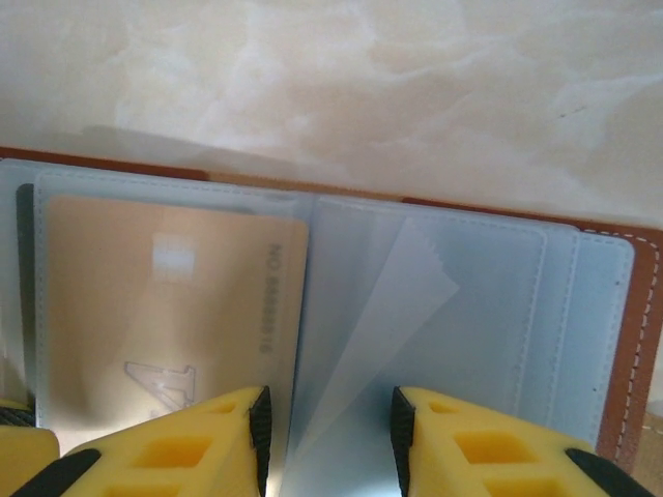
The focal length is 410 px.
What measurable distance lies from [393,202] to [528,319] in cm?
3.8

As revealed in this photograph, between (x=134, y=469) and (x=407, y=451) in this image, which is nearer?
(x=134, y=469)

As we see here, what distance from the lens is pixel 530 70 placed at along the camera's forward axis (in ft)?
0.28

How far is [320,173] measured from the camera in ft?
0.30

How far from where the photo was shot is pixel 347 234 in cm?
9.0

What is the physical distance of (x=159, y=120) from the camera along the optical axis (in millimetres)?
94

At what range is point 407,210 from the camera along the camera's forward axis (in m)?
0.09

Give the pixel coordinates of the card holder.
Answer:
[624,312]

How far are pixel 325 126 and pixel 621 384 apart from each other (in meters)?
0.08

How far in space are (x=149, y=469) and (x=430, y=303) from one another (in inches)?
2.37

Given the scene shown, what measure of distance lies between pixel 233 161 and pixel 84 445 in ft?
0.20

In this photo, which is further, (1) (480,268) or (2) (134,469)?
(1) (480,268)

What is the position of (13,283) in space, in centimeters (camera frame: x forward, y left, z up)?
(10.1, 8.0, -0.8)

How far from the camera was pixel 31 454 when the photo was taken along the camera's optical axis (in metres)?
0.07

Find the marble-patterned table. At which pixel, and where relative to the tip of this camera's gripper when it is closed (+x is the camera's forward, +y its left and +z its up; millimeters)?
(414, 84), offset (-6, -17, 72)

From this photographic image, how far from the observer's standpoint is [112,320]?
3.60 inches

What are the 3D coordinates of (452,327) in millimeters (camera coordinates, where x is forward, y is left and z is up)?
(89, -26, -16)

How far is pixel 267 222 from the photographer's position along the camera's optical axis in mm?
90
